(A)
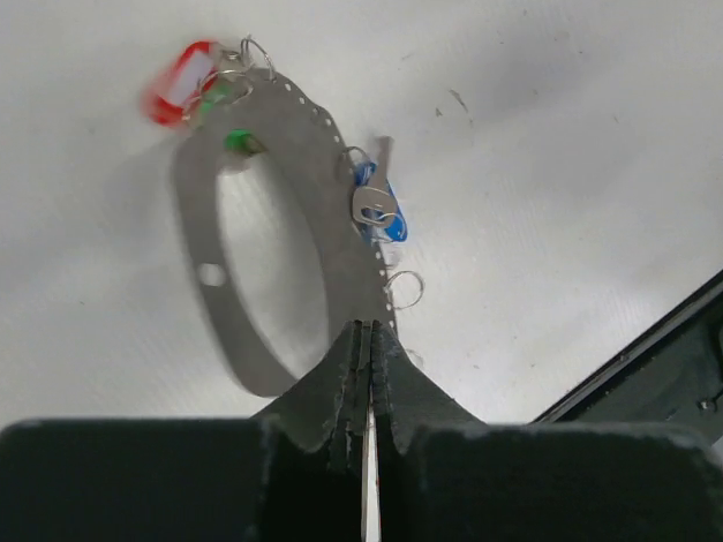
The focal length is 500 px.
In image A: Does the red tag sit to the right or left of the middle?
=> Left
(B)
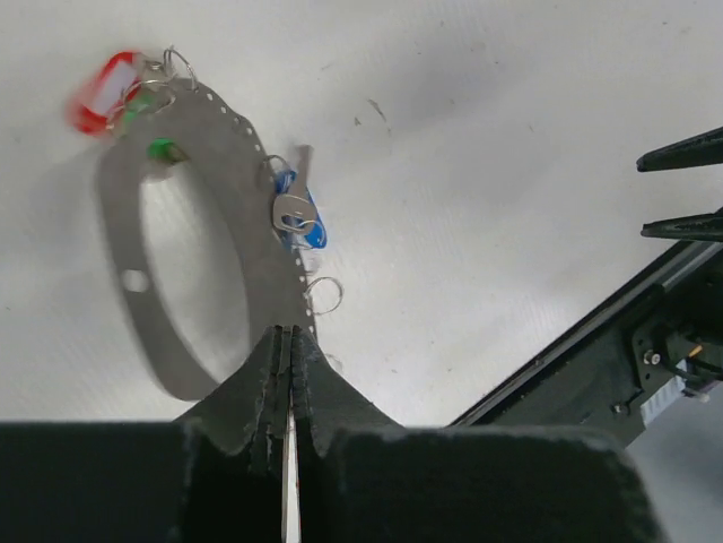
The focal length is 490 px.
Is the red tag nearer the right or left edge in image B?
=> Left
